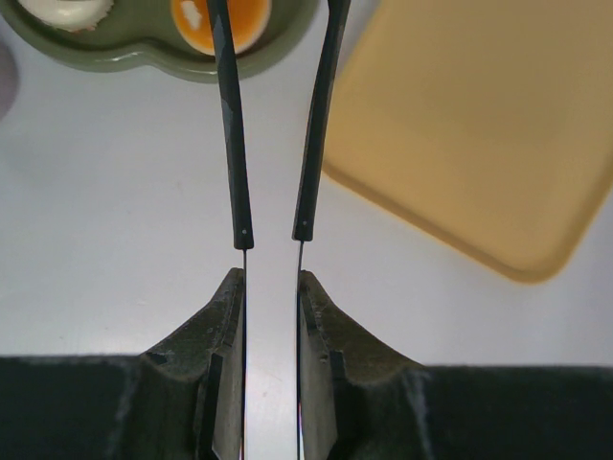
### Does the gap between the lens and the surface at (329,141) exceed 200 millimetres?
yes

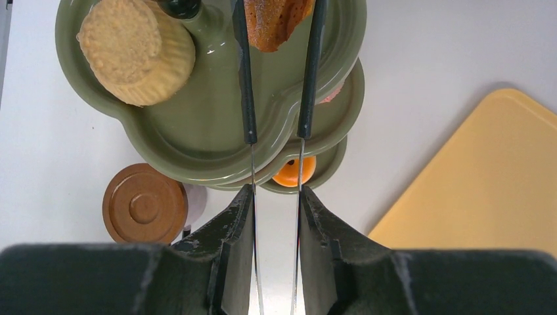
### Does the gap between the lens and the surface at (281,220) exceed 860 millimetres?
no

